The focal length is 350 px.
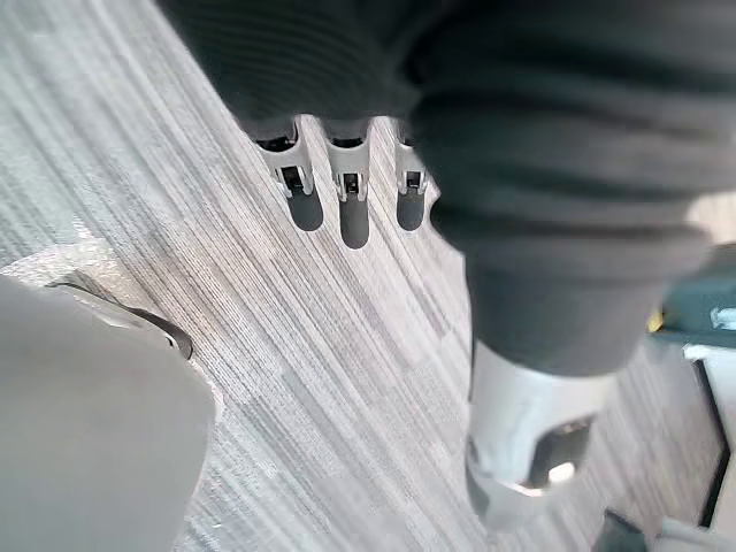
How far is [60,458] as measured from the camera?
14.0 cm

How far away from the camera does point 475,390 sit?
0.085 metres

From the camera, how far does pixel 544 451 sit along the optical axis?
76mm

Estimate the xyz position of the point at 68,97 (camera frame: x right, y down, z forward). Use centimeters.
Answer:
(-40.9, -25.0, 45.6)

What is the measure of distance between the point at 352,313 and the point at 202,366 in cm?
26.1

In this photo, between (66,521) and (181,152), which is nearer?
(66,521)

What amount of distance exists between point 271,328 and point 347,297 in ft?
0.486

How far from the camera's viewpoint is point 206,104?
1.757ft

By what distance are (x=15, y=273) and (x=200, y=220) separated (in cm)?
22.3

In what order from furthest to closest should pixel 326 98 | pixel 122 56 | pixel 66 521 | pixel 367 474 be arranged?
pixel 367 474 > pixel 122 56 > pixel 66 521 > pixel 326 98

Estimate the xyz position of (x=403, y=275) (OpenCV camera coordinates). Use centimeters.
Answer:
(5.1, -2.3, 71.5)

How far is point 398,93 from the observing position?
2.54 inches

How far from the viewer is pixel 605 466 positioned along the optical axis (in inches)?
44.80

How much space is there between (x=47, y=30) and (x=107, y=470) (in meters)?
0.593

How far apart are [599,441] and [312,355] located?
3.426 feet

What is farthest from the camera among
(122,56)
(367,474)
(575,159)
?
(367,474)

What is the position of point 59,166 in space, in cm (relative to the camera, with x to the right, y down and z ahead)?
(-41.5, -15.6, 45.1)

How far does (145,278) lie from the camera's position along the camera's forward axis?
19.46 inches

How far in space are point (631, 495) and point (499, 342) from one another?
1.631 m

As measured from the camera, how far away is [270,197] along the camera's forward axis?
0.581 meters

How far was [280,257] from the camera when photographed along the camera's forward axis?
0.587 metres

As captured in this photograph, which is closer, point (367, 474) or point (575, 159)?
point (575, 159)

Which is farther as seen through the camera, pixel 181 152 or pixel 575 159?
pixel 181 152
